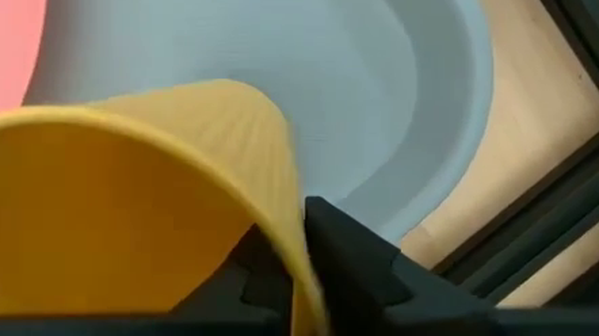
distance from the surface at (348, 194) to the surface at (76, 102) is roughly 12.0 centimetres
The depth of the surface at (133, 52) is 16.6 centimetres.
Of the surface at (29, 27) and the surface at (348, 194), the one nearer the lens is the surface at (29, 27).
